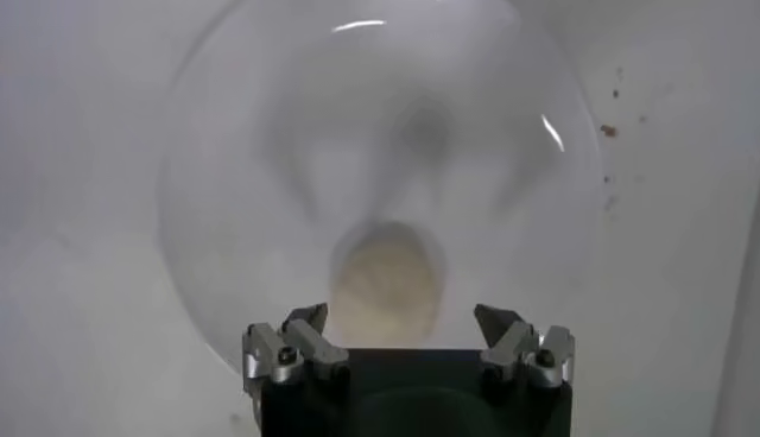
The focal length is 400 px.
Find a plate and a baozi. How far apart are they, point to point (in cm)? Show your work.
Plate: pixel (239, 179), depth ≈ 27.4 cm
Baozi: pixel (388, 286), depth ≈ 29.2 cm
Difference in the image plane ≈ 13.0 cm
Depth difference = 29.2 − 27.4 = 1.8 cm
Straight-line distance = √(difference in the image plane² + depth difference²) = √(13.0² + 1.8²) = 13.1 cm
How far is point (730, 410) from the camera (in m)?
0.342
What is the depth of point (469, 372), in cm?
15.4
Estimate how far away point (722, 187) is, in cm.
32.5
